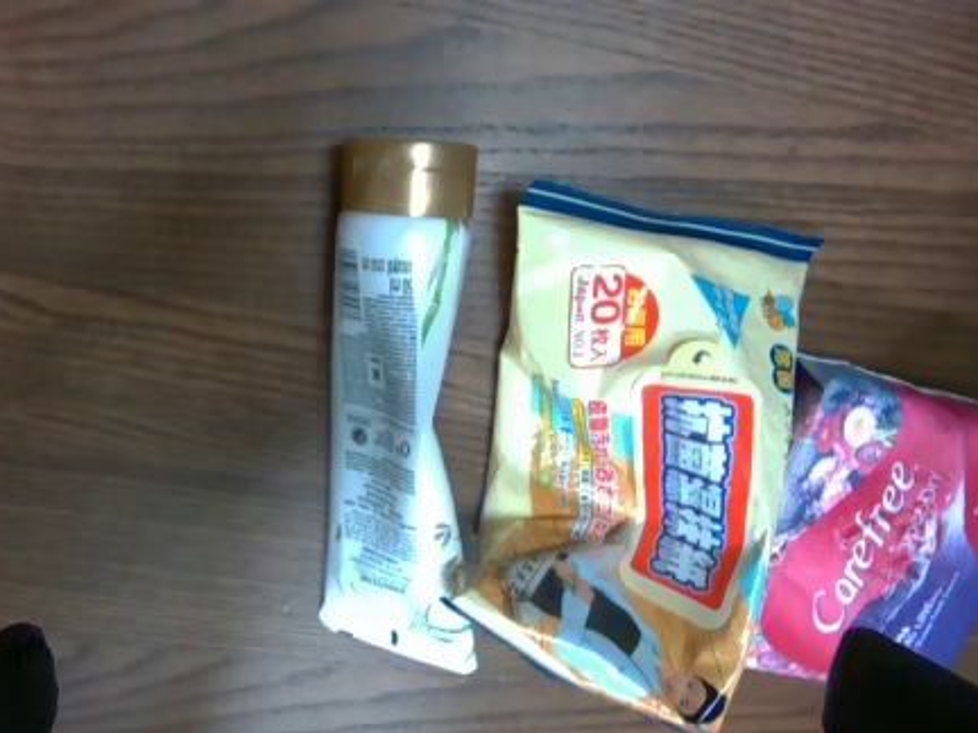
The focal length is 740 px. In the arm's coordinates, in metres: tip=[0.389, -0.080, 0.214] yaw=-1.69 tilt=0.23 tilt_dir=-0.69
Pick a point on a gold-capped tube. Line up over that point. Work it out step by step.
Gold-capped tube: pixel (392, 410)
Going straight down, the gripper lands at: (365, 373)
Gap right in the picture ≈ 0.010 m
Gap up in the picture ≈ -0.013 m
Picture right, in the arm's axes = (cos(yaw), sin(yaw)) = (cos(-1.69), sin(-1.69)) = (-0.119, -0.993)
Picture up, in the arm's axes = (-sin(yaw), cos(yaw)) = (0.993, -0.119)
Move = gap right × picture right + gap up × picture up = 0.010 × (-0.119, -0.993) + (-0.013) × (0.993, -0.119) = (-0.014, -0.008) m
New position = tip + move = (0.389, -0.080) + (-0.014, -0.008) = (0.375, -0.088) m
Distance to move = √((-0.014)² + (-0.008)²) = 0.016 m
Lined up before moving (within 0.02 m)? 0.016 < 0.02, so yes
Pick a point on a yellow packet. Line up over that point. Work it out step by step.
Yellow packet: pixel (641, 453)
Going straight down, the gripper lands at: (365, 373)
Gap right in the picture ≈ 0.108 m
Gap up in the picture ≈ -0.033 m
Picture right, in the arm's axes = (cos(yaw), sin(yaw)) = (cos(-1.69), sin(-1.69)) = (-0.119, -0.993)
Picture up, in the arm's axes = (-sin(yaw), cos(yaw)) = (0.993, -0.119)
Move = gap right × picture right + gap up × picture up = 0.108 × (-0.119, -0.993) + (-0.033) × (0.993, -0.119) = (-0.046, -0.103) m
New position = tip + move = (0.389, -0.080) + (-0.046, -0.103) = (0.343, -0.183) m
Distance to move = √((-0.046)² + (-0.103)²) = 0.113 m
Lined up before moving (within 0.02 m)? 0.113 ≥ 0.02, so no
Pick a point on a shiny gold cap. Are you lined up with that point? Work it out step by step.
Shiny gold cap: pixel (406, 175)
Going straight down, the gripper lands at: (365, 373)
Gap right in the picture ≈ 0.015 m
Gap up in the picture ≈ 0.069 m
Picture right, in the arm's axes = (cos(yaw), sin(yaw)) = (cos(-1.69), sin(-1.69)) = (-0.119, -0.993)
Picture up, in the arm's axes = (-sin(yaw), cos(yaw)) = (0.993, -0.119)
Move = gap right × picture right + gap up × picture up = 0.015 × (-0.119, -0.993) + 0.069 × (0.993, -0.119) = (0.067, -0.023) m
New position = tip + move = (0.389, -0.080) + (0.067, -0.023) = (0.456, -0.103) m
Distance to move = √(0.067² + (-0.023)²) = 0.071 m
Lined up (within 0.02 m)? 0.071 ≥ 0.02, so no
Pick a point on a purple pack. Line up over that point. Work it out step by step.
Purple pack: pixel (890, 532)
Going straight down, the gripper lands at: (365, 373)
Gap right in the picture ≈ 0.206 m
Gap up in the picture ≈ -0.064 m
Picture right, in the arm's axes = (cos(yaw), sin(yaw)) = (cos(-1.69), sin(-1.69)) = (-0.119, -0.993)
Picture up, in the arm's axes = (-sin(yaw), cos(yaw)) = (0.993, -0.119)
Move = gap right × picture right + gap up × picture up = 0.206 × (-0.119, -0.993) + (-0.064) × (0.993, -0.119) = (-0.088, -0.197) m
New position = tip + move = (0.389, -0.080) + (-0.088, -0.197) = (0.301, -0.277) m
Distance to move = √((-0.088)² + (-0.197)²) = 0.216 m
Lined up before moving (within 0.02 m)? 0.216 ≥ 0.02, so no
